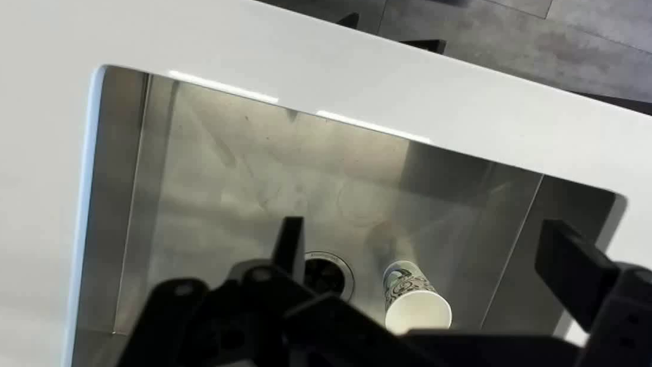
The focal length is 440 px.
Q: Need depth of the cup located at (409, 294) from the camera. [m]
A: 0.557 m or so.
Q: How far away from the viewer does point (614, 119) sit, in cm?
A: It's about 45.1 cm away.
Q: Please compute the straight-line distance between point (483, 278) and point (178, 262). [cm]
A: About 47.1 cm apart.
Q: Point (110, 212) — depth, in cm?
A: I'd estimate 52.9 cm.
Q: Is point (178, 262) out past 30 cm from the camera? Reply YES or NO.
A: YES
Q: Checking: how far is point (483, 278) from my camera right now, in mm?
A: Roughly 685 mm.
